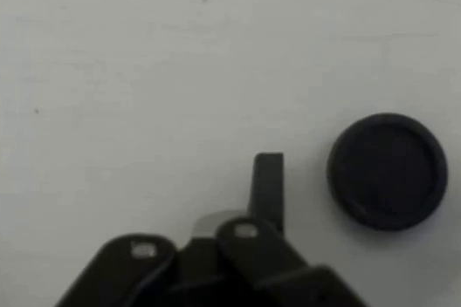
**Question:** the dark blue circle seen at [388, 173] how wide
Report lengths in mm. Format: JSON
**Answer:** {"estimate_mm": 32}

